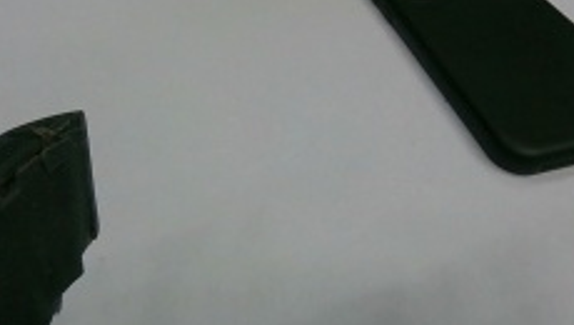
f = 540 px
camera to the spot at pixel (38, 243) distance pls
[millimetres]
roughly 77 mm
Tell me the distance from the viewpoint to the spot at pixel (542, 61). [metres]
roughly 0.217 m
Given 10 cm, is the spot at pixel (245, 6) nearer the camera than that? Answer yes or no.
no
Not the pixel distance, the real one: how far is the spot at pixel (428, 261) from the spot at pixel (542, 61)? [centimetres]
roughly 10.9 cm
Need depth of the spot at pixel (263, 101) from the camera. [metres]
roughly 0.210 m
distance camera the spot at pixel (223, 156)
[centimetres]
roughly 19.1 cm
